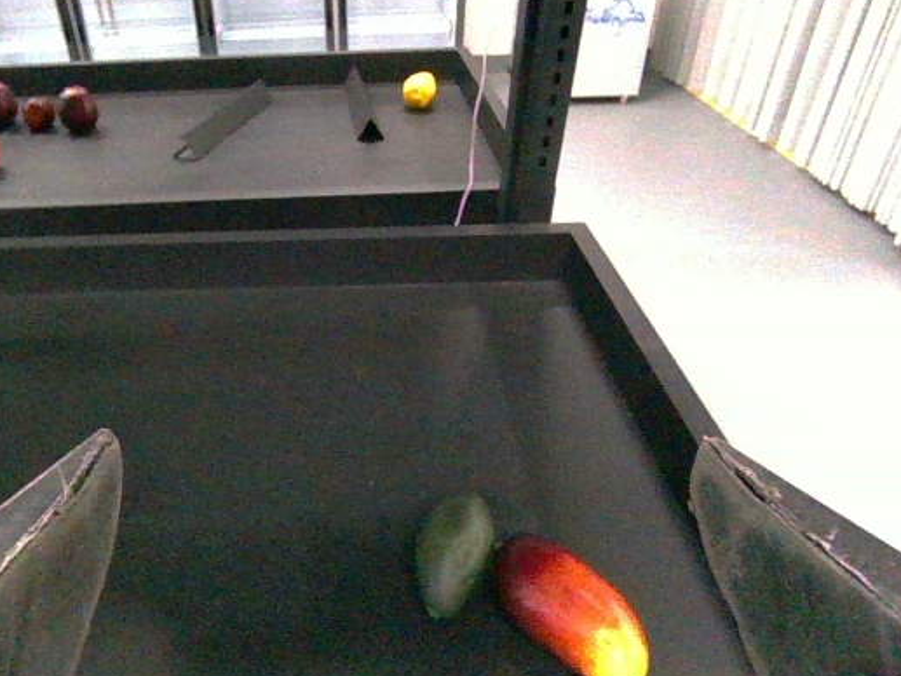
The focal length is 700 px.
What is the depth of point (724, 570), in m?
0.092
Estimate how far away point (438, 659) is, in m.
0.482
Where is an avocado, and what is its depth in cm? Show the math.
Position in the image: (452, 556)
Edges: (425, 608), (477, 494)
Apparent size = √((477 - 425)² + (608 - 494)²) = 125 px
Real size ≈ 9.4 cm
Depth = focal length · real size / apparent size = 700 · 9.4 / 125 = 52.6 cm
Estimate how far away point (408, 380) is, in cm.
74.2
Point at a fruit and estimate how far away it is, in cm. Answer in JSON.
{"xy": [570, 614], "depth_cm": 46.0}
